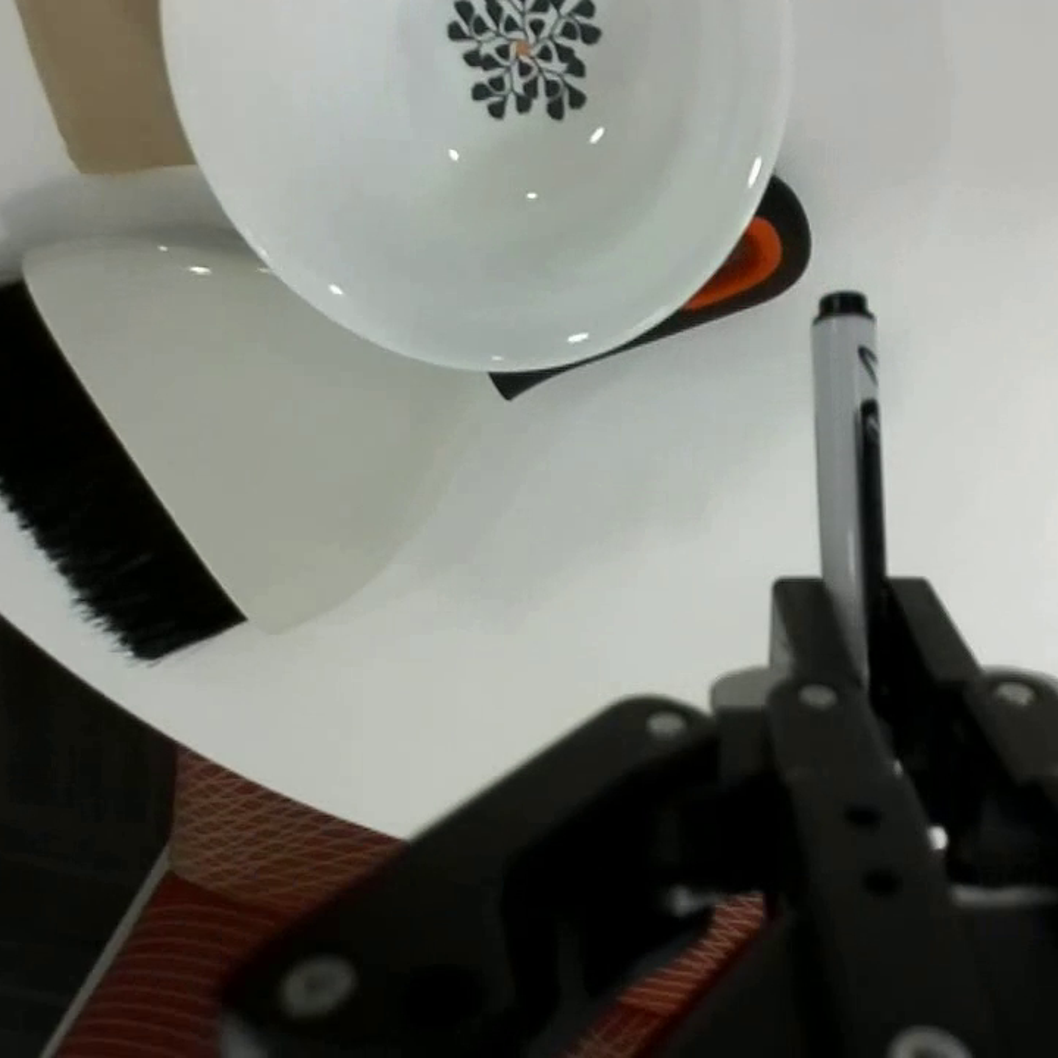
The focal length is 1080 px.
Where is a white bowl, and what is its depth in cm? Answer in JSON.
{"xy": [498, 222], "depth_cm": 31.3}
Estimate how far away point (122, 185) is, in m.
0.322
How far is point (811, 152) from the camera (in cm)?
31.1
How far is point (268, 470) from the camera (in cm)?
34.2
